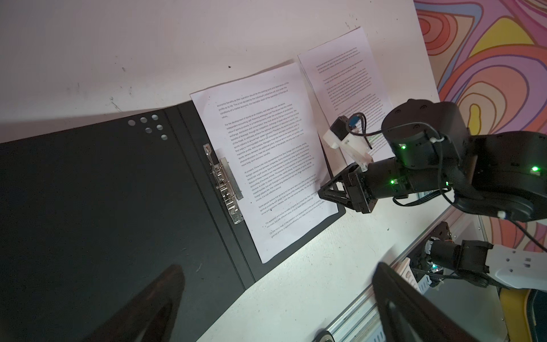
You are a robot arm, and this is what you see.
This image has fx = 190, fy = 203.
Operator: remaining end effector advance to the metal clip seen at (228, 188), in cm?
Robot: 21.5
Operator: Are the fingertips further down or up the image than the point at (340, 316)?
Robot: Up.
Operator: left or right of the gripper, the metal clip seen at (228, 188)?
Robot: left
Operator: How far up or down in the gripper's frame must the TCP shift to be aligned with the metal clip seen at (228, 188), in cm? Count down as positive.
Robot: 8.5
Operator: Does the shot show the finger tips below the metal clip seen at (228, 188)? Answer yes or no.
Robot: Yes.
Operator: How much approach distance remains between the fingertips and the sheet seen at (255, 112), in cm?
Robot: 29.7
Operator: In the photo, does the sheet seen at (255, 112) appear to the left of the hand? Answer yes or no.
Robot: Yes.
